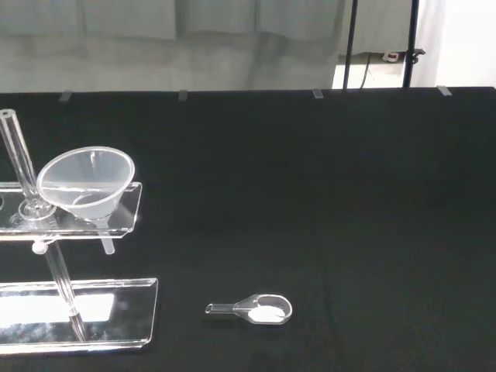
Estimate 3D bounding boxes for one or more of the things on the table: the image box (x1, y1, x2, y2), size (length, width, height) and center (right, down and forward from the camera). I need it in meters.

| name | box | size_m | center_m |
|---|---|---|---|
| clear plastic scoop | [205, 294, 292, 325] | [0.105, 0.029, 0.023] | [0.001, 0.154, 0.580] |

